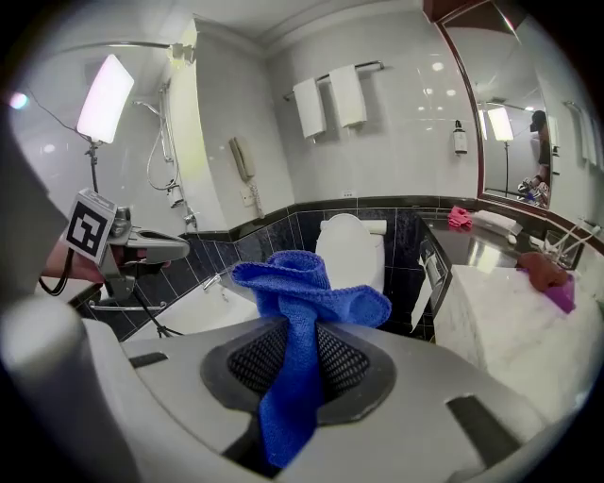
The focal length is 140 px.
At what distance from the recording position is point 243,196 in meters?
0.668

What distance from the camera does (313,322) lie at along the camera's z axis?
0.094 meters

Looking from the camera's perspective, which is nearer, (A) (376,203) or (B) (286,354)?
(B) (286,354)

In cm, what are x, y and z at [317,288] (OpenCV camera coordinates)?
(1.0, 3.0, 9.8)

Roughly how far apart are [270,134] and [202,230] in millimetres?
761

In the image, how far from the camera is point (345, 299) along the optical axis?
0.095m

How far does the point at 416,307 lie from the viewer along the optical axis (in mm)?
482

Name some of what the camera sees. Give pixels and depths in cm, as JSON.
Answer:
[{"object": "cloth", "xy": [302, 321], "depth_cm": 9.3}, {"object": "toilet", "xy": [350, 250], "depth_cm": 73.5}]

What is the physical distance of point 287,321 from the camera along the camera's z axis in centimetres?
9.4

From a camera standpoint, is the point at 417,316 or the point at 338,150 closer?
the point at 417,316

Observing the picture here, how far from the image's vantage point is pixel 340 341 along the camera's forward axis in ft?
0.232

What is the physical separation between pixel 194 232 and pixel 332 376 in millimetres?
1180

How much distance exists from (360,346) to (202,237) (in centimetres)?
106.9

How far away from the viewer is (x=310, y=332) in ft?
0.301

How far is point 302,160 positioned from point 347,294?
97.7cm

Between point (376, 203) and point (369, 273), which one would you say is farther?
point (376, 203)

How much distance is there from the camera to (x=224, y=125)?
20.40 inches

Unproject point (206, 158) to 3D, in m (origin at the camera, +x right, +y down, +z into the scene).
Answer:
(-0.418, -0.375, 0.489)
